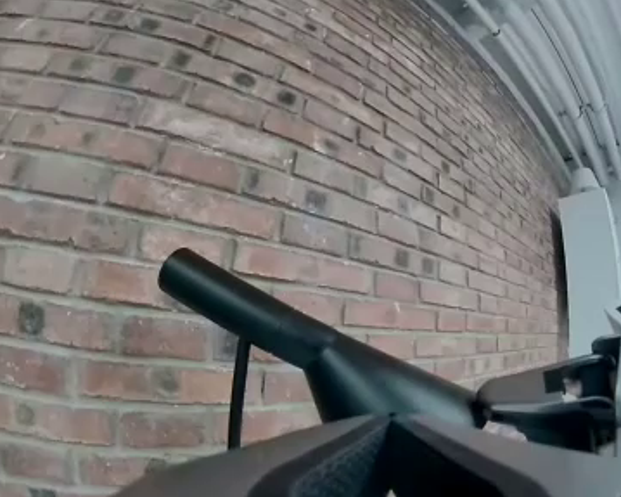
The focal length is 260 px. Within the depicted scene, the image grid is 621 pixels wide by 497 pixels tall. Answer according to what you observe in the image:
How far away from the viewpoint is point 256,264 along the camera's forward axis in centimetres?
38.6

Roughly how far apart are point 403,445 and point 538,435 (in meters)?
0.173

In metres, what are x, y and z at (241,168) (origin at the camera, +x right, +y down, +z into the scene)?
(-0.106, -0.120, 0.407)

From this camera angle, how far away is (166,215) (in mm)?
351

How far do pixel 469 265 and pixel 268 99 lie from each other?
59.7 cm

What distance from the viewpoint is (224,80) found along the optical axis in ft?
1.384

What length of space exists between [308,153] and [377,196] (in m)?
0.157

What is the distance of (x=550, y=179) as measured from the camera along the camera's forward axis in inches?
47.23

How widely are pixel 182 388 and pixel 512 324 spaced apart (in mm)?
907

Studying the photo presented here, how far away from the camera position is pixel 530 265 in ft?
2.635

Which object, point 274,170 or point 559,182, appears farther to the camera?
point 559,182

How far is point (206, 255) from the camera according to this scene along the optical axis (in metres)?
0.362

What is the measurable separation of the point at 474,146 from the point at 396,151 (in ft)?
1.351

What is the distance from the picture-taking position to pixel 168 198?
14.00 inches

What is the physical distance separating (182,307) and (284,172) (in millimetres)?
251

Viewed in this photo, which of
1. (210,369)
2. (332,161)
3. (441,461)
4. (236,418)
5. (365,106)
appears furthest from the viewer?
(365,106)

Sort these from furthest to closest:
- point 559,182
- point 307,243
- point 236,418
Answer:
point 559,182 → point 307,243 → point 236,418

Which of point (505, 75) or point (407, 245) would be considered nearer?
point (407, 245)

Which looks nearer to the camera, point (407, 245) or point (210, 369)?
point (210, 369)

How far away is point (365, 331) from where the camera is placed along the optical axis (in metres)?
0.435

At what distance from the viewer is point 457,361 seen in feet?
1.698

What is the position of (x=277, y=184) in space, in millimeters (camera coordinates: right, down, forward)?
(-53, -101, 426)

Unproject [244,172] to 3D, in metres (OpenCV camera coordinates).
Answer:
(-0.101, -0.114, 0.408)
